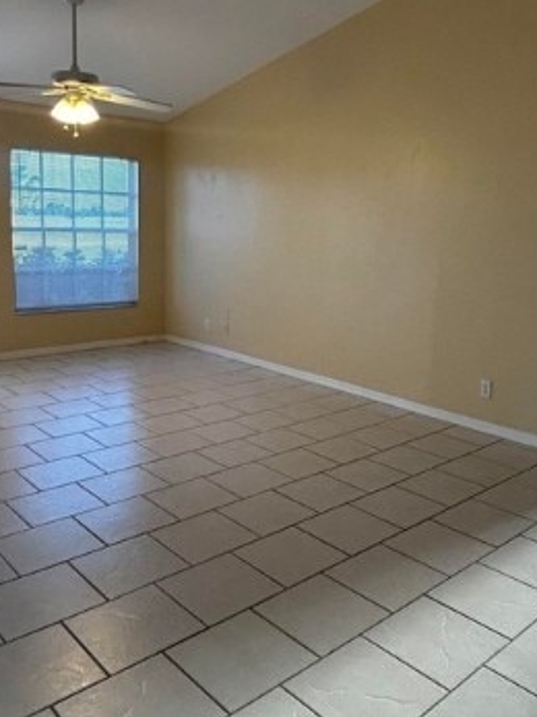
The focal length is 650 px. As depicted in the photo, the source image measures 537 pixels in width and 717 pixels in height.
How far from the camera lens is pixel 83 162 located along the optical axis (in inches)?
258

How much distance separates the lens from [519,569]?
8.68 ft

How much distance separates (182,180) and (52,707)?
5.64 metres

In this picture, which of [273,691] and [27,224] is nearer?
[273,691]

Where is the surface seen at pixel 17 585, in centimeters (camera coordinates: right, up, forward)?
(-92, -82, 254)

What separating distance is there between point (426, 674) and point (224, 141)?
517 cm

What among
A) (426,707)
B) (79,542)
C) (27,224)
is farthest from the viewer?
(27,224)

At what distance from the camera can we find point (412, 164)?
4.47m

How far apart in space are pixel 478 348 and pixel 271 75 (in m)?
3.02

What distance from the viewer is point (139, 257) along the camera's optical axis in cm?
713

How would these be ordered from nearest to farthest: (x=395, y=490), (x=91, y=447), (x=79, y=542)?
(x=79, y=542), (x=395, y=490), (x=91, y=447)

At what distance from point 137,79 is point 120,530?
4.17 m

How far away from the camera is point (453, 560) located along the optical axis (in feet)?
8.88

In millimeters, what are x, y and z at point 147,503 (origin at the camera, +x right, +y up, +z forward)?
(-573, -678, 3251)

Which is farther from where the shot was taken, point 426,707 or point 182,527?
point 182,527

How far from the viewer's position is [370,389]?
508 centimetres

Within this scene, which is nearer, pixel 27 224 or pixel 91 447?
pixel 91 447

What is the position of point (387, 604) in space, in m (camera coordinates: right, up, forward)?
(0.44, -0.87, 2.41)

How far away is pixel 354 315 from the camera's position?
5.10 meters

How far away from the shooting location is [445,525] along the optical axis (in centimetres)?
301

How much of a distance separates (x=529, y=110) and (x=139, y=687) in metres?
3.59

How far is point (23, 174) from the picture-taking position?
20.3ft

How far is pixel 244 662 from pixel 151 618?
0.40 m
